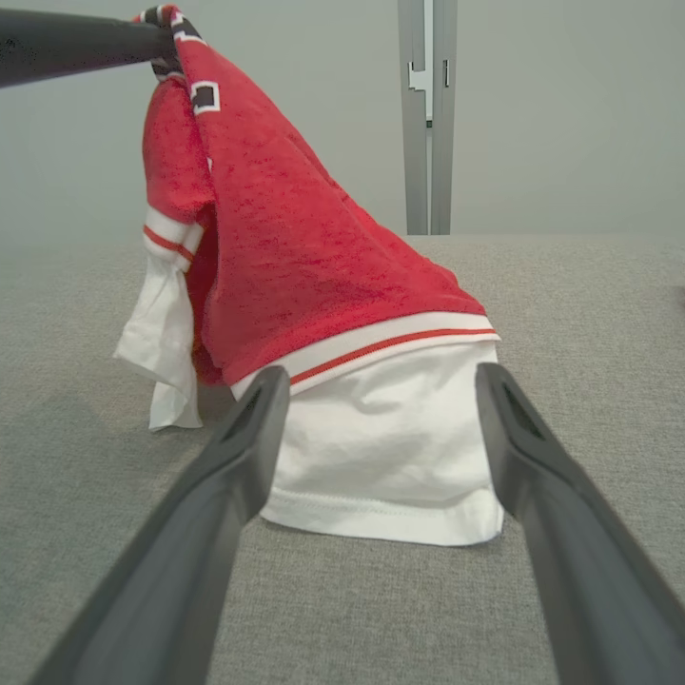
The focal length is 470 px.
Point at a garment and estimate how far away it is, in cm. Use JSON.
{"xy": [287, 283], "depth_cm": 20.7}
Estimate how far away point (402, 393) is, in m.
0.217
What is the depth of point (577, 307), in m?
0.339
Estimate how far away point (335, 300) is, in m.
0.212
